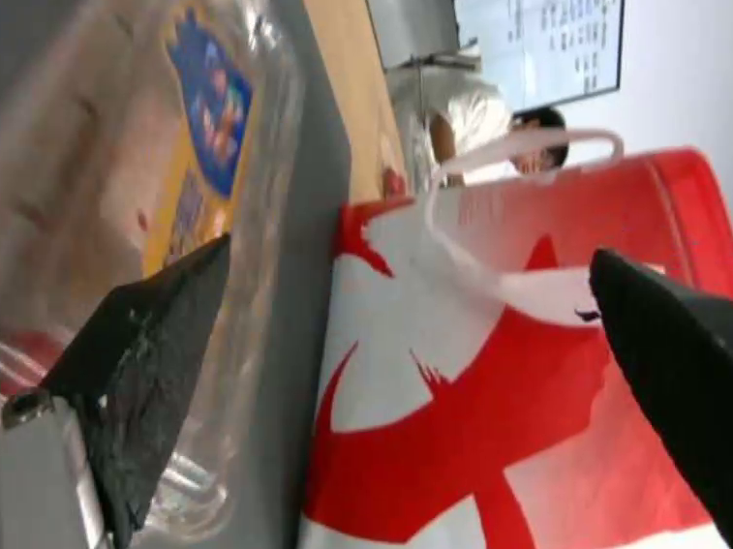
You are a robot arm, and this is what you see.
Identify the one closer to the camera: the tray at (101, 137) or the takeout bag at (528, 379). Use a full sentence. From the camera's viewpoint, the closer of the tray at (101, 137) and the takeout bag at (528, 379) is the tray.
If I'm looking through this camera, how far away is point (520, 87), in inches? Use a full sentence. From where the picture was taken, point (520, 87) is about 127.6 in away.
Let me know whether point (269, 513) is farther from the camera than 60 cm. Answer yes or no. no
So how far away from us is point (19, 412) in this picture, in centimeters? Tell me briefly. The range from the camera to point (19, 412) is 7.0 cm.
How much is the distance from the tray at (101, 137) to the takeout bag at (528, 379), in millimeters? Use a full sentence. The tray at (101, 137) and the takeout bag at (528, 379) sit about 229 mm from each other.
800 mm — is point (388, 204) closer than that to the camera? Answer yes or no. yes
